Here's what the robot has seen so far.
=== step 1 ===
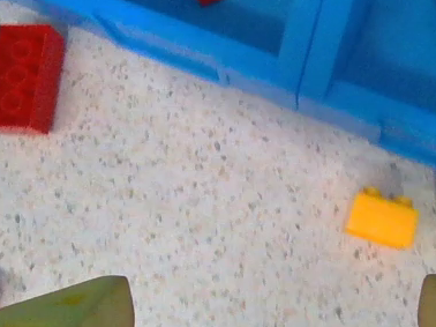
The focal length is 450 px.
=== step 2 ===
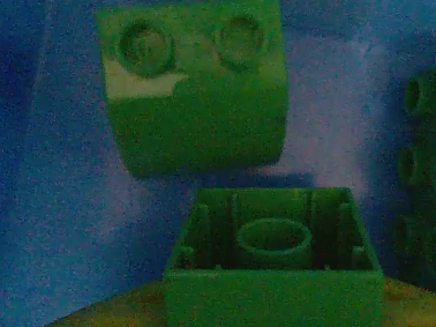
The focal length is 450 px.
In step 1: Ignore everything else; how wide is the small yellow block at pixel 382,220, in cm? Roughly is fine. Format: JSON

{"answer_cm": 3}

